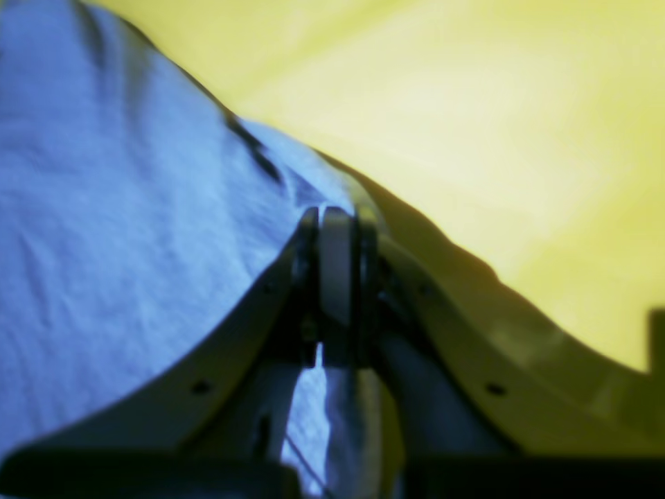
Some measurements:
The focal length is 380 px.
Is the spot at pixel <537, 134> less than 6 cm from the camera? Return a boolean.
false
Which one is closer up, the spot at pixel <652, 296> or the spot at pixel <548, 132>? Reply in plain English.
It looks like the spot at pixel <652, 296> is nearer.
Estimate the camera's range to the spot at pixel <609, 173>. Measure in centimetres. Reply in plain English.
The depth is 12.0 cm.
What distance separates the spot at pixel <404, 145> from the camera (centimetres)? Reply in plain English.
15.8 cm or so.
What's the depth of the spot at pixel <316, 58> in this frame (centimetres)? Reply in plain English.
I'd say 18.9 cm.
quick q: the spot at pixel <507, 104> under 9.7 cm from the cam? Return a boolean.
false
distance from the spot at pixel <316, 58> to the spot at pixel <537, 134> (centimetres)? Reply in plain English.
I get 11.2 cm.
